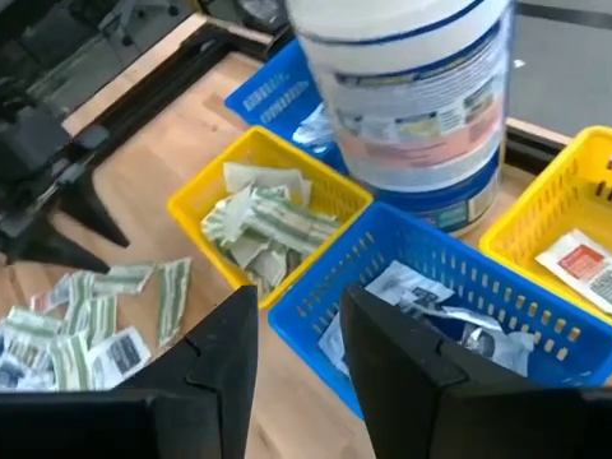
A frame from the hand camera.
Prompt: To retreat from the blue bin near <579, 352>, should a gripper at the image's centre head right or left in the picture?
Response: left

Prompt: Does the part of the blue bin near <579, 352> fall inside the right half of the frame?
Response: yes

